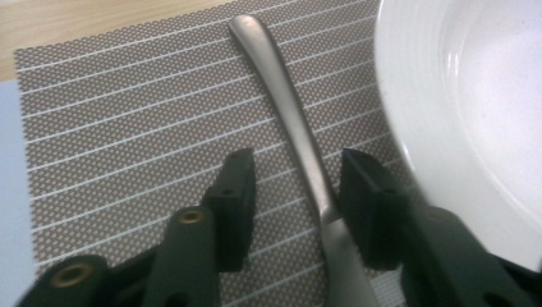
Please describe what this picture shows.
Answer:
The picture shows the dark jaws of a gripper positioned around a metal utensil that lies on a striped placemat beside a white dish.
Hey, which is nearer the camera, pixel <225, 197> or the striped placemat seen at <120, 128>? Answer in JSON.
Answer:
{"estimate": "pixel <225, 197>"}
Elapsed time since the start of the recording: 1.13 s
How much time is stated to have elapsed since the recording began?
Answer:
The stated elapsed time is 1.13 s.
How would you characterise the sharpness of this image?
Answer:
The image is somewhat soft and grainy, with the gripper in the foreground appearing blurred.
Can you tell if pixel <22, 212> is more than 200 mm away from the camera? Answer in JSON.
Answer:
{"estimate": false}
